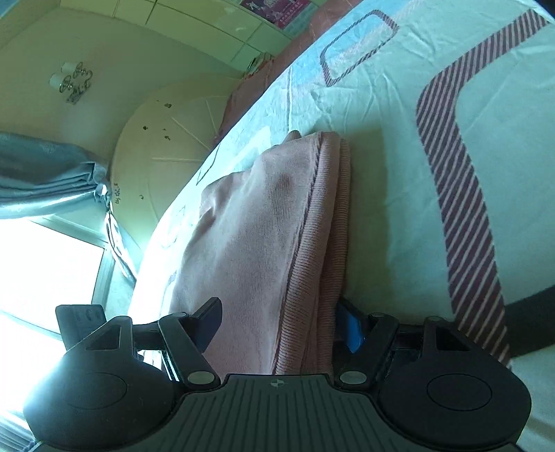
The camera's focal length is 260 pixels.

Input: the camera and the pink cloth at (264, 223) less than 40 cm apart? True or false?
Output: true
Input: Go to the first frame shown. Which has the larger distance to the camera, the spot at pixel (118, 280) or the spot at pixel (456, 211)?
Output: the spot at pixel (118, 280)
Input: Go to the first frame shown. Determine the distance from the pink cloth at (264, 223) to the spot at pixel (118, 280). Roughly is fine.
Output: 125 cm
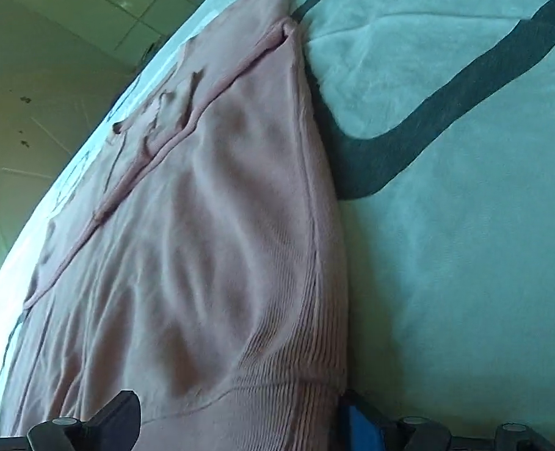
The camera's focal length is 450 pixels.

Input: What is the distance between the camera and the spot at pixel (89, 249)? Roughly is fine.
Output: 47 cm
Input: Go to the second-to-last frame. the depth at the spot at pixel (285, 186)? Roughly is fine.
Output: 18 cm
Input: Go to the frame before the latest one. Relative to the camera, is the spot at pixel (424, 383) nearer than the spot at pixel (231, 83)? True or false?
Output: true
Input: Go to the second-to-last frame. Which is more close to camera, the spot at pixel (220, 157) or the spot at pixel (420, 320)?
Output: the spot at pixel (420, 320)
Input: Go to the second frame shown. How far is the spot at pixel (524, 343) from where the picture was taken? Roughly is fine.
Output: 11 cm
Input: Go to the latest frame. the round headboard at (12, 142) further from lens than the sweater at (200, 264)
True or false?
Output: true
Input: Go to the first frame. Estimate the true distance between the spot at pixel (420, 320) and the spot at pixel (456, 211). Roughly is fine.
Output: 5 cm
